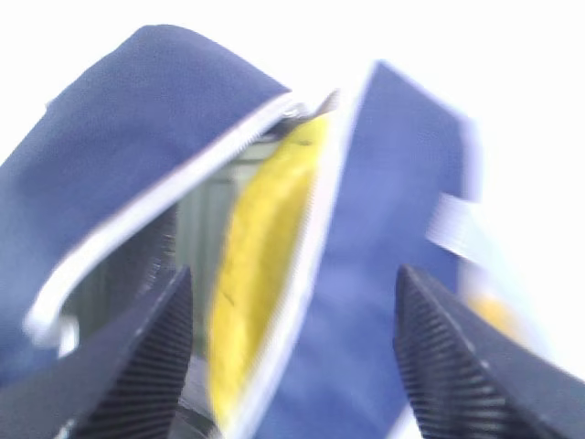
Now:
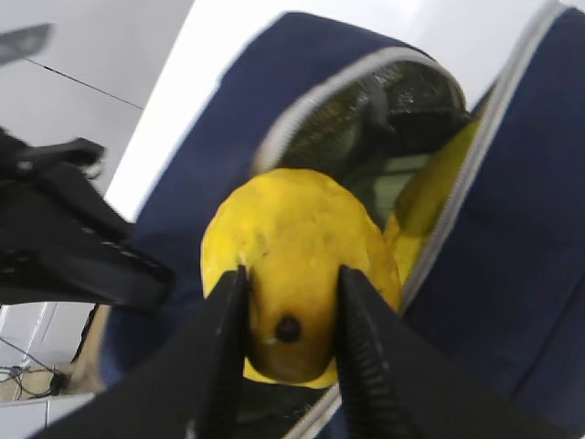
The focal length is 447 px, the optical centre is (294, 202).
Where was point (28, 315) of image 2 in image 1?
out of view
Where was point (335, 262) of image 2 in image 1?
moved
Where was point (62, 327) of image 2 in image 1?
out of view
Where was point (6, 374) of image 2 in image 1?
out of view
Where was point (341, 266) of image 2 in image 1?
moved
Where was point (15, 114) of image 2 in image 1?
out of view
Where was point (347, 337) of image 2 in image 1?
on the gripper
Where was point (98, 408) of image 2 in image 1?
on the gripper
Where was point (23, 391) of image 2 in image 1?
out of view
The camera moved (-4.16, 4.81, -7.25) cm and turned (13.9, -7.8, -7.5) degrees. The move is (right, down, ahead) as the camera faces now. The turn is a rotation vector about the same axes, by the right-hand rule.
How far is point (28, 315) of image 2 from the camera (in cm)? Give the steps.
Same point in image 1: out of view, so can't triangulate
Depth ≈ 187.4 cm
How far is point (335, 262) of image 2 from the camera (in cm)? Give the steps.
Same point in image 1: it moved, so can't triangulate
Depth ≈ 11.4 cm
